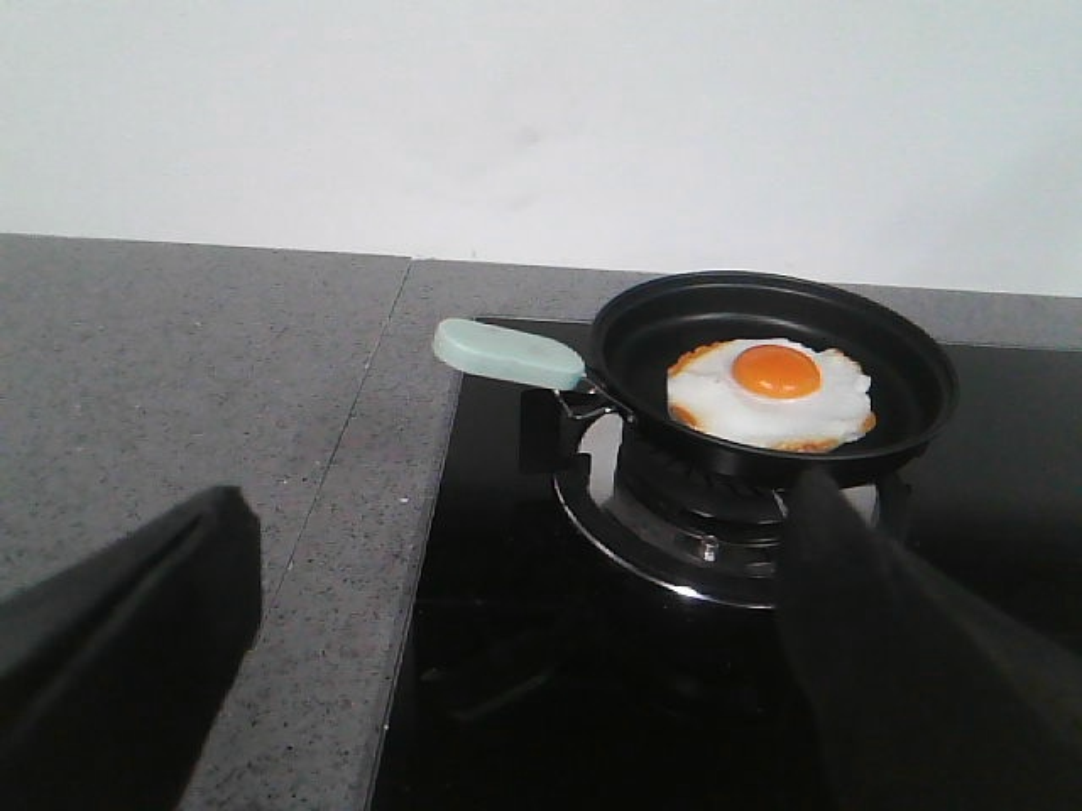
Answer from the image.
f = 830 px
Is the x-value of the pale green handle larger than that of the egg located at (771, 392) in the image? -> no
With x counting up from the image's left edge, would assigning the pale green handle's x to the egg located at (771, 392) by mistake give an x that is too small or too large? -> too small
